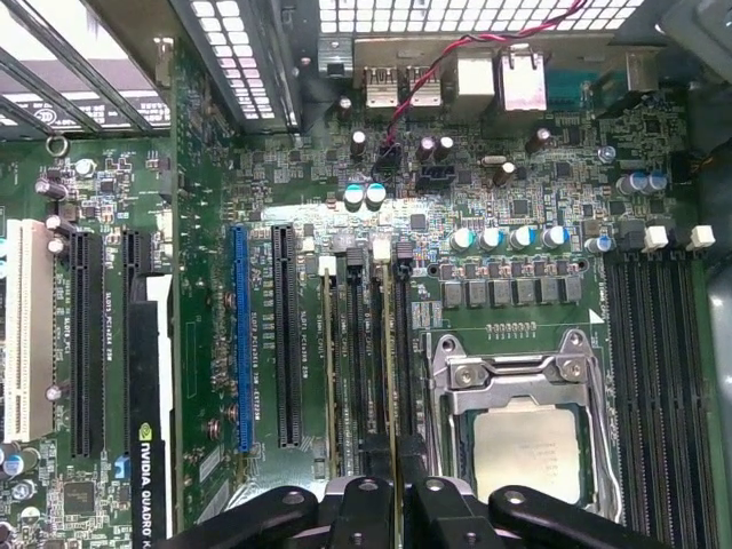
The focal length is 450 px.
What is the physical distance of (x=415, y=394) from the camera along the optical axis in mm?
190

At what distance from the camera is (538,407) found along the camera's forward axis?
0.187m

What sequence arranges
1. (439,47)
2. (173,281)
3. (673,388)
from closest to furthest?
(173,281)
(439,47)
(673,388)

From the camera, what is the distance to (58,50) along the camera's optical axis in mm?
135

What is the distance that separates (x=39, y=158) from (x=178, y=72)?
108mm

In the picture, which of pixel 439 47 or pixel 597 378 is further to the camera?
pixel 597 378

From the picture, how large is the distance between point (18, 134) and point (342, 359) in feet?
0.545

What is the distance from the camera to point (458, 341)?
0.192m

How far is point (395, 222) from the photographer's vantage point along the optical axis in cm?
19.7

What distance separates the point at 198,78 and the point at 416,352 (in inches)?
5.15

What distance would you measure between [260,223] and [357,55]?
3.08 inches

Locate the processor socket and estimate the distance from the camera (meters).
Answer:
(522, 429), 0.186 meters

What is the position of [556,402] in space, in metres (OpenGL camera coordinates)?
(0.079, -0.051, -0.187)

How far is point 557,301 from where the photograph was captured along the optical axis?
197mm

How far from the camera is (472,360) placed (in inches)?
7.44

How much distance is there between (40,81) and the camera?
0.152 m

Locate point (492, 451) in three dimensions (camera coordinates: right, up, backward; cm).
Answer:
(5.2, -7.0, -18.5)

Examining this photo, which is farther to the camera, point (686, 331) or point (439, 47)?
point (686, 331)
